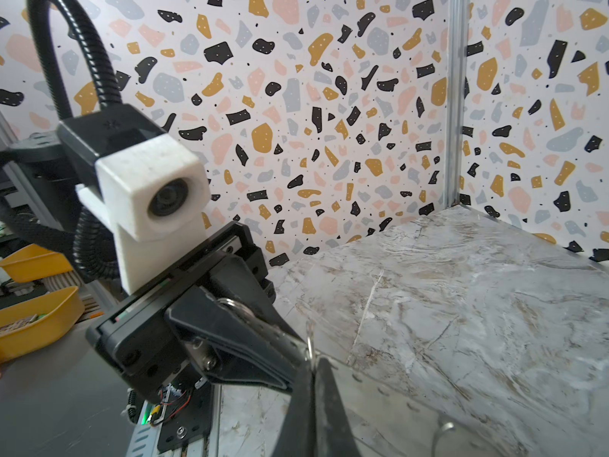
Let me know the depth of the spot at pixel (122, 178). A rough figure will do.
0.09 metres.

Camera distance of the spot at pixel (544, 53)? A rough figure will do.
0.48 metres.

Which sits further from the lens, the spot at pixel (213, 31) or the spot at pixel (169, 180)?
The spot at pixel (213, 31).

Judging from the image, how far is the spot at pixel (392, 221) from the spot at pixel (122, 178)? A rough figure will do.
0.79 metres.

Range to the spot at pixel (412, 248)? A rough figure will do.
0.63 metres.

